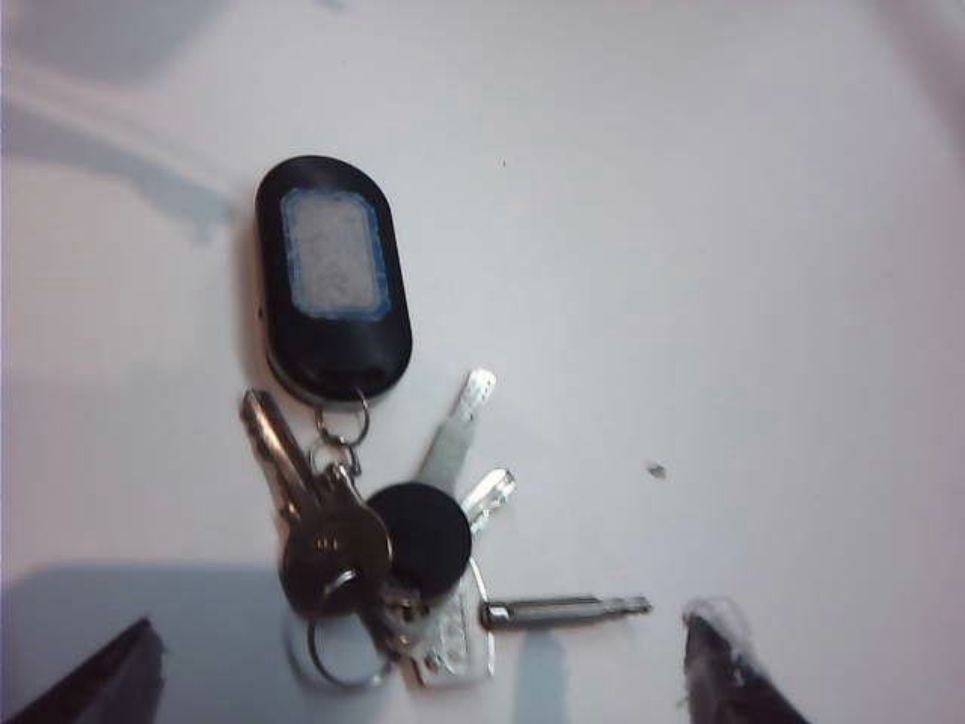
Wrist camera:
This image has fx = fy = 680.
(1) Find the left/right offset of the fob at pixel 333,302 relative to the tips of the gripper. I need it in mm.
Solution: 31 millimeters to the left
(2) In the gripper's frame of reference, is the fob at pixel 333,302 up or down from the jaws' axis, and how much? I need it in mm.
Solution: 8 millimeters up
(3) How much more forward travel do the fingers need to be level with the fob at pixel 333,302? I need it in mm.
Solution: 84 millimeters
